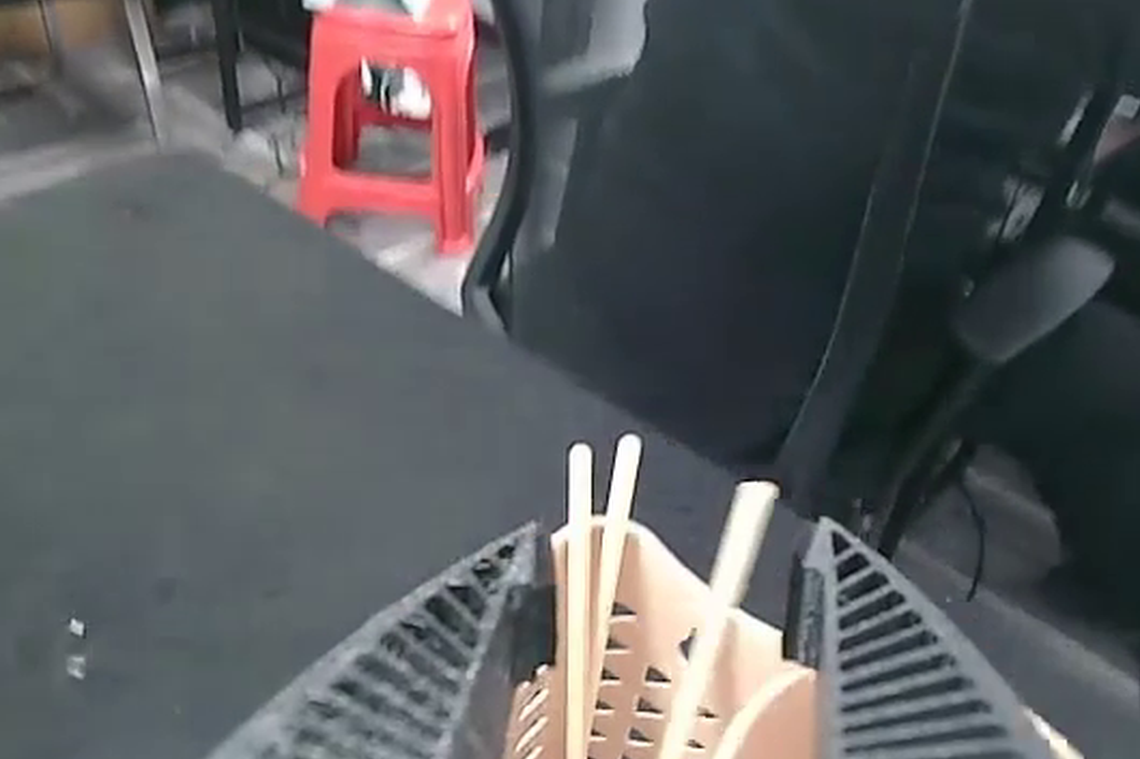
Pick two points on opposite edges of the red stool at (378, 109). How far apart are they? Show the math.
Physical size ≈ 30.2 cm
Edges: (308, 104), (475, 118)
Apparent size = sqrt((475 - 308)^2 + (118 - 104)^2) = 168 px
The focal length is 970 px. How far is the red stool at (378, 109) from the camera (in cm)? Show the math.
Depth = focal length * physical size / apparent size = 970 * 30.2 / 168 = 174.4 cm
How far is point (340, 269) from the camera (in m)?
0.572
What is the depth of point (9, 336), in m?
0.500
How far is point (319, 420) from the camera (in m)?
0.479
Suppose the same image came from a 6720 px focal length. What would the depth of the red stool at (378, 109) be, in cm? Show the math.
Depth = focal length * physical size / apparent size = 6720 * 30.2 / 168 = 1208.0 cm
